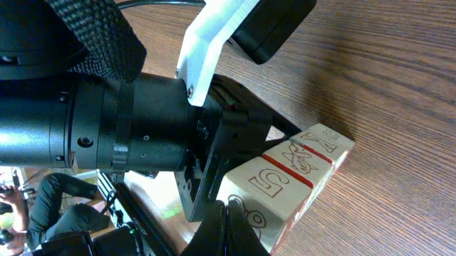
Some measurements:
the pale block located at <271, 195> left/right of gripper	right
fingertips to the faintly marked block located at <323, 141> along approach axis	6.5 cm
camera depth of the pale block located at <271, 195>	9.2 cm
the faintly marked block located at <323, 141> left-right relation to gripper	right
